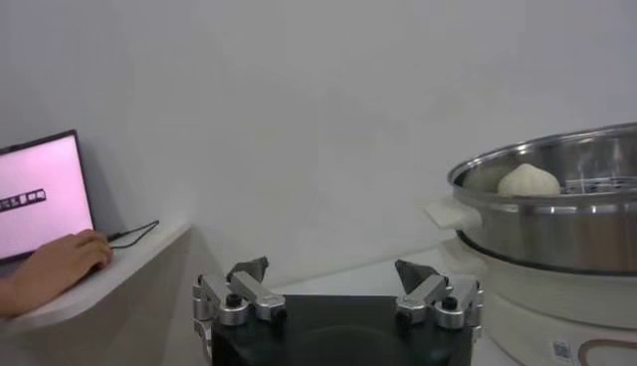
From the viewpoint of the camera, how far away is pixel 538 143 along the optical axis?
49.2 cm

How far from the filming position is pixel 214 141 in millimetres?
702

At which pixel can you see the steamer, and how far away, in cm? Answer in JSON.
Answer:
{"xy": [557, 234], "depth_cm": 28.5}

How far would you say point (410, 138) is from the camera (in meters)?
0.684

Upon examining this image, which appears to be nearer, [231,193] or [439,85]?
[439,85]

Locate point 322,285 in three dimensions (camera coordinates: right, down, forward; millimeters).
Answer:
(6, 215, 695)

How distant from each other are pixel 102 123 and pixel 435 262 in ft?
2.522

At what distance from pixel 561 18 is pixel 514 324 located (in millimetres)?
589

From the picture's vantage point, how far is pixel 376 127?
0.683 metres

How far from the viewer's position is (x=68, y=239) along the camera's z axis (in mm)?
501

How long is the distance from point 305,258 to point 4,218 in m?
0.665

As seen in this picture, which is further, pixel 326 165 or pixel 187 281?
pixel 187 281

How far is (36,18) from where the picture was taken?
67.3 centimetres

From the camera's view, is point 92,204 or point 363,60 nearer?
point 363,60

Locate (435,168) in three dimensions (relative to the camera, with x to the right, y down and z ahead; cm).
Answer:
(24.5, -3.3, 69.4)

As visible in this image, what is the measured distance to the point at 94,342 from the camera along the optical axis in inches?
32.20

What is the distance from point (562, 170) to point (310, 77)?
469mm

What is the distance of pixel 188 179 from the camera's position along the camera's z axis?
0.721 m
